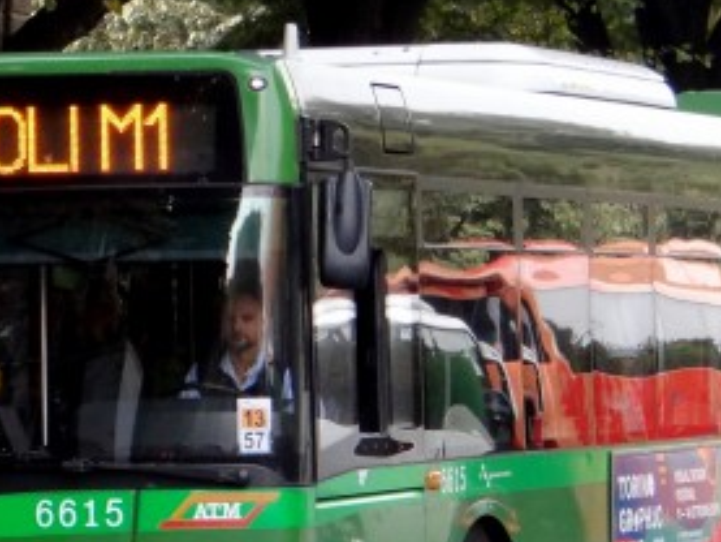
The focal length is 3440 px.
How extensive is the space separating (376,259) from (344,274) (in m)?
1.15

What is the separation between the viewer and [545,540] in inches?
608

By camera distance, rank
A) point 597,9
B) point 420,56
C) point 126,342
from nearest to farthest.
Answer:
1. point 126,342
2. point 420,56
3. point 597,9

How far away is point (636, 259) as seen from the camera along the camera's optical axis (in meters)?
16.8

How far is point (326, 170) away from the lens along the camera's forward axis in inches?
521

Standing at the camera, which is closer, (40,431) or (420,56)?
(40,431)

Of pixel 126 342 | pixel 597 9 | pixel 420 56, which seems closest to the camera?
pixel 126 342

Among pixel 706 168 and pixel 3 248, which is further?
pixel 706 168

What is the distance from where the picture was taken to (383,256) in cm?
1392

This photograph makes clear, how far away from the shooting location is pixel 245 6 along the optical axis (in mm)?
31320

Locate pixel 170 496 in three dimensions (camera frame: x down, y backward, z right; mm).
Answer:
(843, -12866, -711)

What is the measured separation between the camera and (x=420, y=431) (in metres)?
14.2

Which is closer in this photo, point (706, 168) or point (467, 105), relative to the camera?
point (467, 105)

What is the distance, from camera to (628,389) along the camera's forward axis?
656 inches

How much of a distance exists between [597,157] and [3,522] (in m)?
4.47

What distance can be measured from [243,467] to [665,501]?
4.57m

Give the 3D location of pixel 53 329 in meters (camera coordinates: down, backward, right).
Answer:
(0.22, -12.97, -1.16)

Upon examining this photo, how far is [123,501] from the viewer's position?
12867mm

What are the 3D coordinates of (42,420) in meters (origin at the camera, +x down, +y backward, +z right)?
(0.57, -12.99, -1.20)

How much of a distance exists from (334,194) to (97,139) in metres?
0.98

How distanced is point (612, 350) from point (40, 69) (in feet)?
13.9

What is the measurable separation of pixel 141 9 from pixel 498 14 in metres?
23.6

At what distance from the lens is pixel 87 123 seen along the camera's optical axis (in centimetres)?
1311
